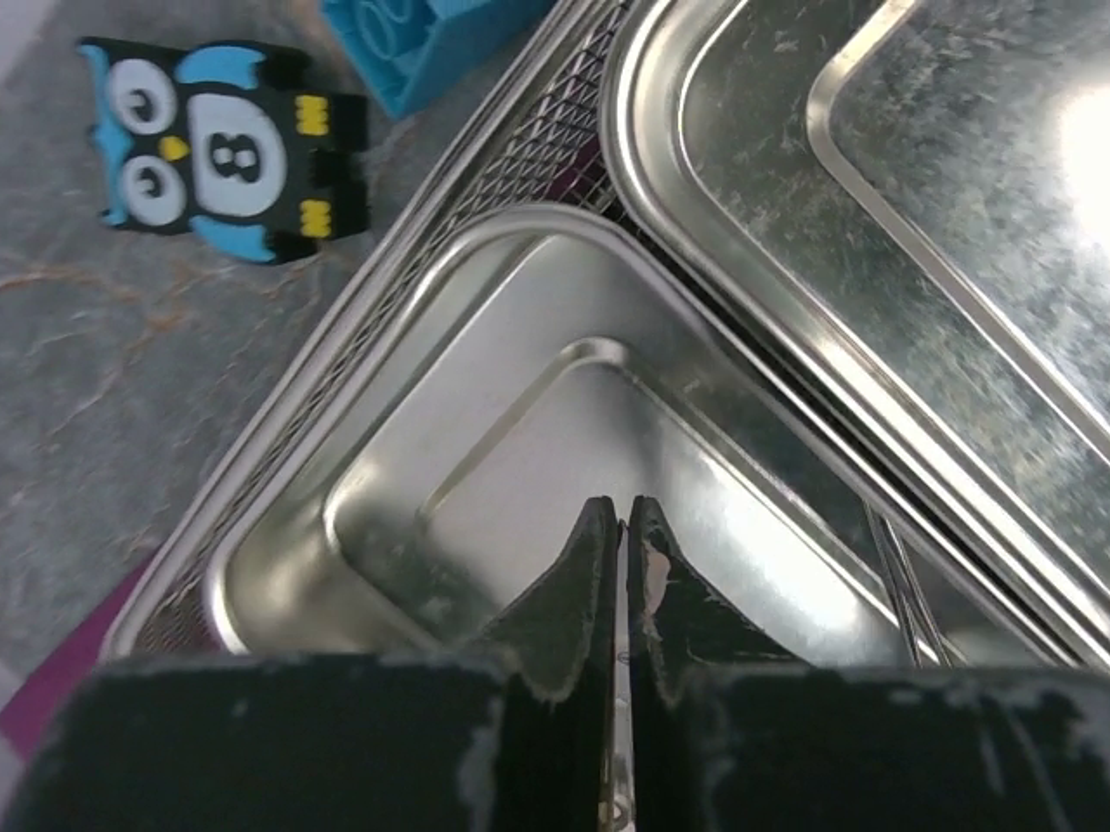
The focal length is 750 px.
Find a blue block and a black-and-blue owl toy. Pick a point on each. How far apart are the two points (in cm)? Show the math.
Blue block: at (451, 39), depth ~ 16.2 cm
Black-and-blue owl toy: at (226, 146), depth ~ 19.0 cm
Offset across the image ~ 6.6 cm
Depth offset = 19.0 - 16.2 = 2.8 cm
Straight-line distance = sqrt(offset across the image**2 + depth offset**2) = sqrt(6.6**2 + 2.8**2) = 7.2 cm
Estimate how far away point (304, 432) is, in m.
0.180
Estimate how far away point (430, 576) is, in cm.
24.8
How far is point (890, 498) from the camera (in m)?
0.164
